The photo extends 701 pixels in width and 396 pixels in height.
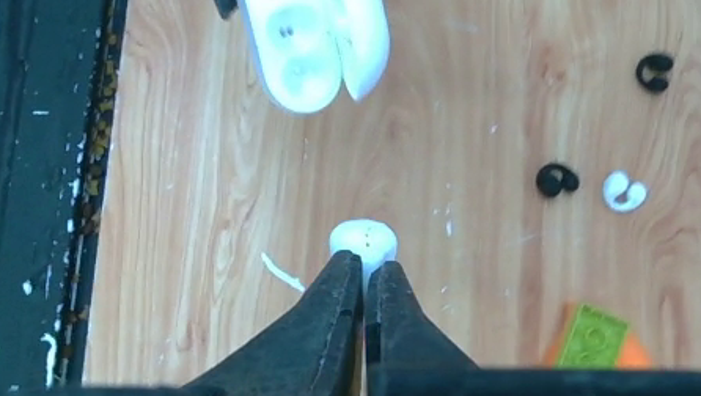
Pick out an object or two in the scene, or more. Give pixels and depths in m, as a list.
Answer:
- white earbud (363, 239): 0.153 m
- black earbud (555, 181): 0.417 m

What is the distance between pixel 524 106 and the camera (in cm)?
43.3

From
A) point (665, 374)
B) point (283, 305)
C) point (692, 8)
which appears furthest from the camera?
point (692, 8)

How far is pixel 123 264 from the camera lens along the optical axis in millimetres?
412

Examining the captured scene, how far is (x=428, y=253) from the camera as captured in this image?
16.53 inches

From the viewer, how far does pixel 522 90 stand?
1.423ft

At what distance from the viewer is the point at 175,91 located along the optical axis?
1.392 ft

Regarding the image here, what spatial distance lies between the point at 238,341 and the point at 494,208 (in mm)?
178

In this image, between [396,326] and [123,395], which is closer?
[123,395]

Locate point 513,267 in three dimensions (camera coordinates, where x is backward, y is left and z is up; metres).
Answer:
(-0.421, -0.103, -0.044)

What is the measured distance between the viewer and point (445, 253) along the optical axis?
1.379 ft

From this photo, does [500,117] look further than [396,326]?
Yes

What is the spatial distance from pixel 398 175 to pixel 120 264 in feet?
0.58

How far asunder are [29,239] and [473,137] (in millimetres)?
277

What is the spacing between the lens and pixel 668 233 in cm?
42.7

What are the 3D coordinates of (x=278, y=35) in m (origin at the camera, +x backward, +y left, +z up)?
(-0.200, 0.021, 0.048)

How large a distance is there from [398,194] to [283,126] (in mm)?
83

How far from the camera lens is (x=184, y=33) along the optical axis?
429 millimetres
